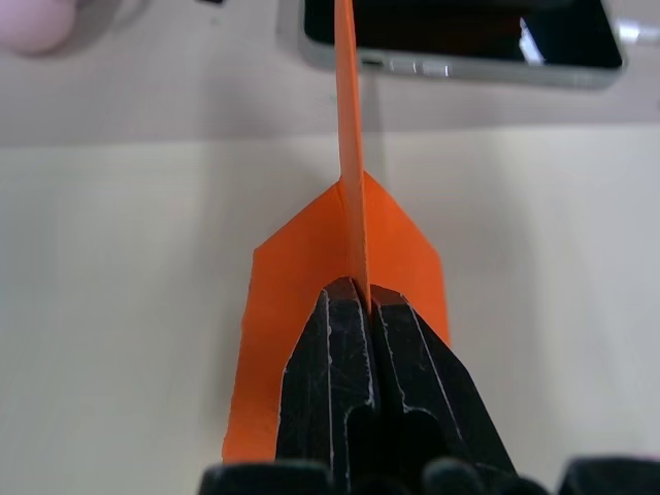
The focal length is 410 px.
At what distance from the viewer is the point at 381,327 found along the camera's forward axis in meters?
0.07

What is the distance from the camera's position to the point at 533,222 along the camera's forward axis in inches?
6.55

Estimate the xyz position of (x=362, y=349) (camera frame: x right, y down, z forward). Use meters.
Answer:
(0.005, 0.017, 0.067)

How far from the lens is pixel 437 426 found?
57 millimetres

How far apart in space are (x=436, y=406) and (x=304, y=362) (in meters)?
0.02

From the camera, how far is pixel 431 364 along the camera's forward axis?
0.07 meters

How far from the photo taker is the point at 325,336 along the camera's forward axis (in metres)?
0.07

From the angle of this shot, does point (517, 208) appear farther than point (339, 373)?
Yes

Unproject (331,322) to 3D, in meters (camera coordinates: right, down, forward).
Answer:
(0.000, 0.013, 0.072)

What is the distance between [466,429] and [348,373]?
0.02m

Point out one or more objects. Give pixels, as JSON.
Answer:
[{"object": "paper airplane", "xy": [351, 258]}]

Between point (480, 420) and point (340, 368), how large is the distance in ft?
0.07

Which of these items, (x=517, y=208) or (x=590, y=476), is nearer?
(x=590, y=476)

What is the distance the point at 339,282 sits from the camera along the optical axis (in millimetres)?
89

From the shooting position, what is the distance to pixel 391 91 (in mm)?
176

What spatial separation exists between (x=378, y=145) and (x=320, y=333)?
4.42 inches

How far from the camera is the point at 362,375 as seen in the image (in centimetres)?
6.2
